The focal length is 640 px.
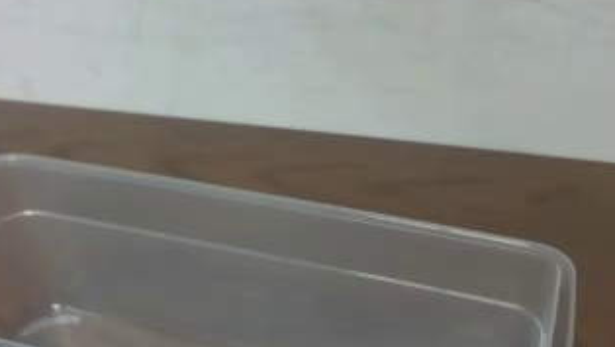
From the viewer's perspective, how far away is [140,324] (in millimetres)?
385

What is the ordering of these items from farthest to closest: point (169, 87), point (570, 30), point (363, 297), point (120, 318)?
1. point (169, 87)
2. point (570, 30)
3. point (120, 318)
4. point (363, 297)

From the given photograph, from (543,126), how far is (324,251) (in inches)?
13.25

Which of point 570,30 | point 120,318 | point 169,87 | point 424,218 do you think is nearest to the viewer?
point 120,318

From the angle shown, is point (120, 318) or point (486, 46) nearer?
point (120, 318)

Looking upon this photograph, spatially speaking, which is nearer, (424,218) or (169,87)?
(424,218)

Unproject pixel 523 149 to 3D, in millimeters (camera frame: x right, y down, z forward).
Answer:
(205, -23, 582)

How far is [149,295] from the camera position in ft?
1.222

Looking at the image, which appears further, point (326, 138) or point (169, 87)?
point (169, 87)

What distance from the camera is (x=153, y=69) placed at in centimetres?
68.3

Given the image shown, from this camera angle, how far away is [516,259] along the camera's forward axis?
27.1 cm

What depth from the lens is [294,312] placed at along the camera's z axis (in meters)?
0.338

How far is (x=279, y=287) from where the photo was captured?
335 mm

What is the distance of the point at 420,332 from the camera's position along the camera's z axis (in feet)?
1.022

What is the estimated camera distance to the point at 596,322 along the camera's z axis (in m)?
0.367

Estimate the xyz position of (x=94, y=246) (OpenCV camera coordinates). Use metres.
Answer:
(-0.115, 0.041, 0.371)

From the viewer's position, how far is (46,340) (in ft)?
1.264

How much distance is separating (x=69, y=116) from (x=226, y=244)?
43.5cm

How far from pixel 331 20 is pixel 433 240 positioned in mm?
353

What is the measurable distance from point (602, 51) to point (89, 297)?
1.440 ft

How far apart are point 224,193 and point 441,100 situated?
0.318 m

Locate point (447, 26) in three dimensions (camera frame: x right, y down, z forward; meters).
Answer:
(0.125, -0.129, 0.561)

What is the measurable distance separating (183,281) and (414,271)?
133 mm
